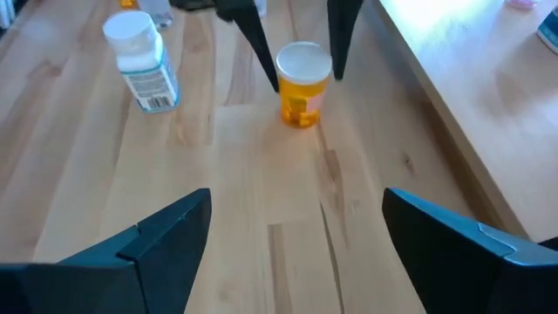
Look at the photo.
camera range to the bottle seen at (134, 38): 227 mm
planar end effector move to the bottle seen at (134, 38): left by 127 mm and up by 65 mm
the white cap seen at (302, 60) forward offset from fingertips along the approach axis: 139 mm
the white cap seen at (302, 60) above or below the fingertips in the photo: above
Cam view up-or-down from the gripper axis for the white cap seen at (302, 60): up
